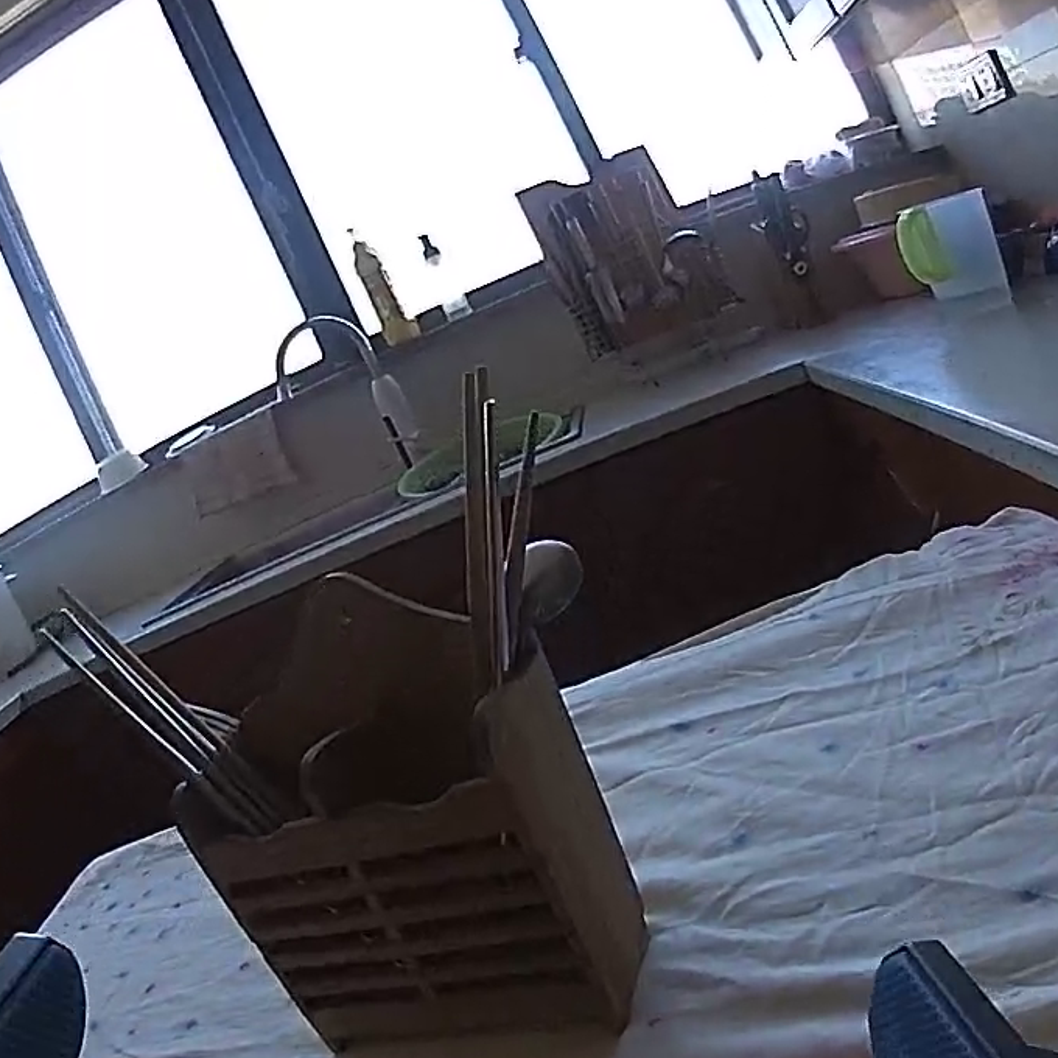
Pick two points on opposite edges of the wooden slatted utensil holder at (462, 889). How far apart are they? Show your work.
True span: about 18.5 cm
Edges: (306, 605), (478, 1031)
Apparent span = sqrt((478 - 306)^2 + (1031 - 605)^2) = 459 px
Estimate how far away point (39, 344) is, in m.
2.113
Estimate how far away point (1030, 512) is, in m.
0.571
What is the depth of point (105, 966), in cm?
57.2
